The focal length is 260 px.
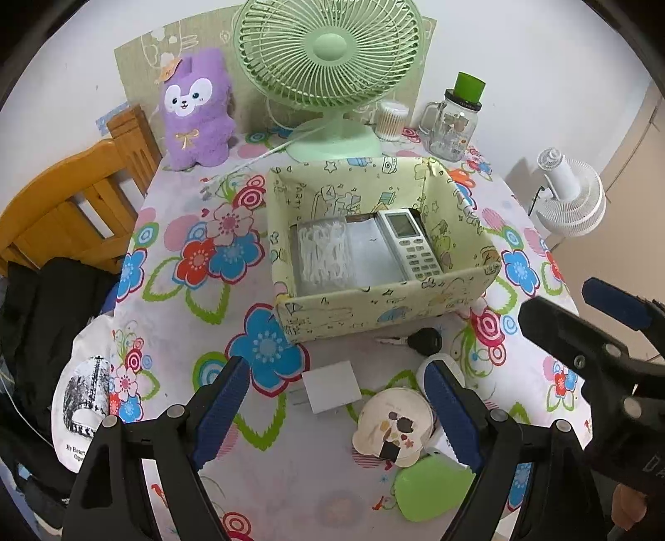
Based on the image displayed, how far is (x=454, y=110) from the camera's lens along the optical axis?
0.335m

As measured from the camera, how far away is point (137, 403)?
0.203m

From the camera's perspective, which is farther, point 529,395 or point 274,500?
point 529,395

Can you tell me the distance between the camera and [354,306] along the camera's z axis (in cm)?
18.5

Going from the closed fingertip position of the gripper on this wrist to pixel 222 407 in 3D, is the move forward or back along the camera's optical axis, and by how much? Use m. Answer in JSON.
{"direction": "back", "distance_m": 0.048}

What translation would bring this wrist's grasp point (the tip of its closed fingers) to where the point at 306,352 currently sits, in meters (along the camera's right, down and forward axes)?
(-0.028, 0.027, 0.119)

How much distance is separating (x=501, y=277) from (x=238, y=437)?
38.2cm

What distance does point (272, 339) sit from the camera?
25.3 centimetres

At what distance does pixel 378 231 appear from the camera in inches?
12.39

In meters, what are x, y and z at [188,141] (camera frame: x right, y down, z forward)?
(-0.242, -0.246, 0.319)

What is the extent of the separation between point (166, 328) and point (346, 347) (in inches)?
8.14

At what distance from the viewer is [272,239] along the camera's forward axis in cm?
19.1

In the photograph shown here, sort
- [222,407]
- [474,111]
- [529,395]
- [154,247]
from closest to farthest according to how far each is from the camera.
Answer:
[222,407] → [529,395] → [154,247] → [474,111]

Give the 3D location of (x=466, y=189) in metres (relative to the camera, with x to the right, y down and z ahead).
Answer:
(0.238, -0.183, 0.392)

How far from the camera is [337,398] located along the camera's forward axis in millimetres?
210

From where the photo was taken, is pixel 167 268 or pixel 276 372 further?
pixel 167 268

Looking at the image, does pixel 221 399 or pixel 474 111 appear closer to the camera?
pixel 221 399

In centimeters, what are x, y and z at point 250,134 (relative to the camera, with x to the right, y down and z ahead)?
(-17.1, -31.8, 42.9)

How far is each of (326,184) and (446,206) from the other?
0.134 meters

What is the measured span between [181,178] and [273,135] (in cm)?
19.7

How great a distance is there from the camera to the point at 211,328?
25.2 centimetres

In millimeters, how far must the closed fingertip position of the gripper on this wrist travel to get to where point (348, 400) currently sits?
101

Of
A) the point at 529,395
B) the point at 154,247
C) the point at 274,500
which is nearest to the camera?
the point at 274,500

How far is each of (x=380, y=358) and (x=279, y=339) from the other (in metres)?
0.106

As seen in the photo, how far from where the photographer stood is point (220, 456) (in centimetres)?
19.4

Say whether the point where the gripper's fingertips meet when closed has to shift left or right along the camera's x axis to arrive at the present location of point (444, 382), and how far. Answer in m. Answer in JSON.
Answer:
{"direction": "right", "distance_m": 0.045}

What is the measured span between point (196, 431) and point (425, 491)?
235 mm
